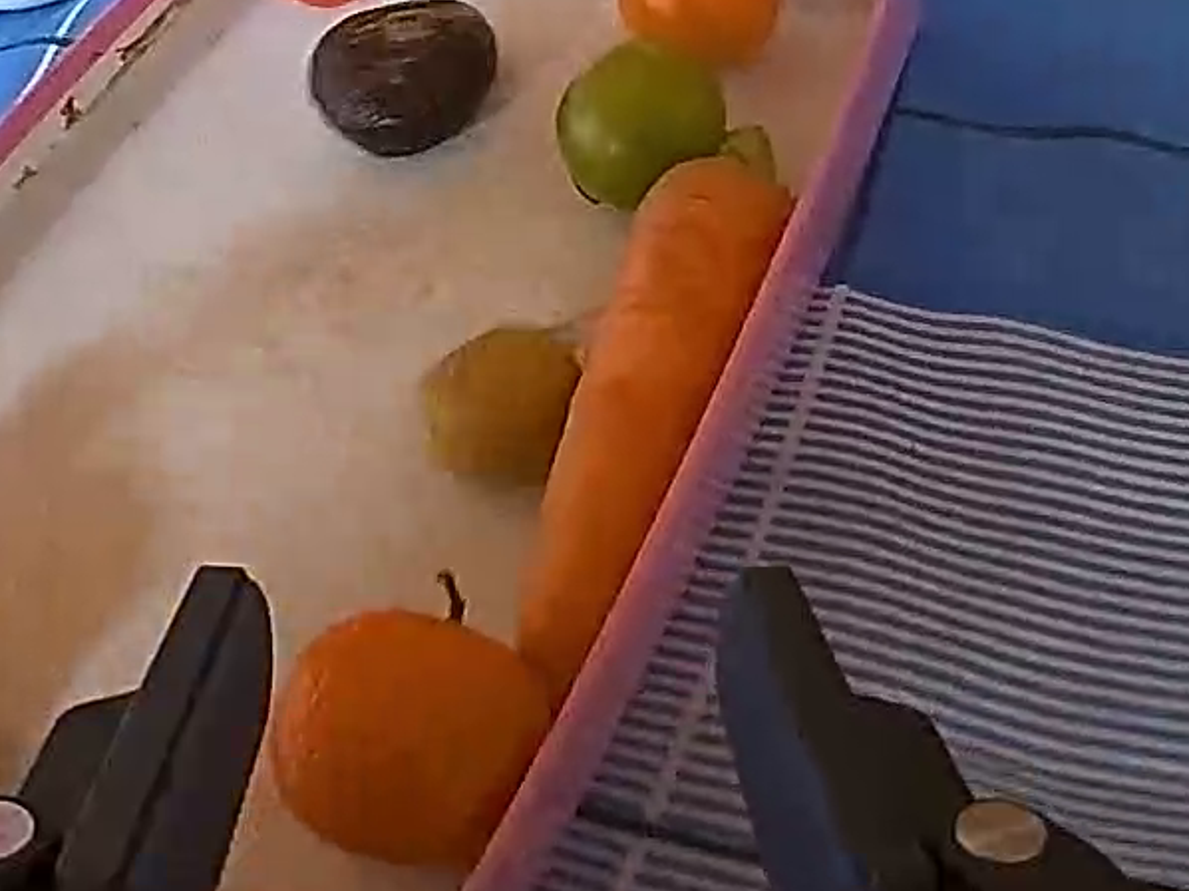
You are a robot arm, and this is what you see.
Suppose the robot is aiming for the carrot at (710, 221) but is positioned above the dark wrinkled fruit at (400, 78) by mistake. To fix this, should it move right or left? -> right
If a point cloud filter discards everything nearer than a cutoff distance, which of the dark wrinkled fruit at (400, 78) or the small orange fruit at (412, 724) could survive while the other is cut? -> the dark wrinkled fruit
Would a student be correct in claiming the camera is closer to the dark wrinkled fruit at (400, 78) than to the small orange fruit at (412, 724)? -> no
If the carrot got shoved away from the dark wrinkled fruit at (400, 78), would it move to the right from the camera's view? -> yes
